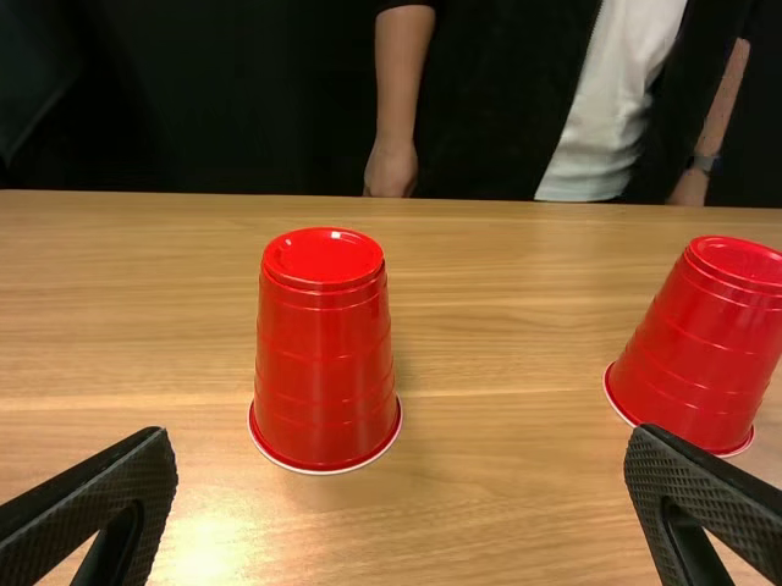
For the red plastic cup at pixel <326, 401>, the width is 2.8in.
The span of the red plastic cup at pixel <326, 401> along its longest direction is 5.4in.
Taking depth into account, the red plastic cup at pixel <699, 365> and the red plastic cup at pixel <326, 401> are 8.5in apart.
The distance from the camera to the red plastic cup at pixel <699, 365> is 10.9in.
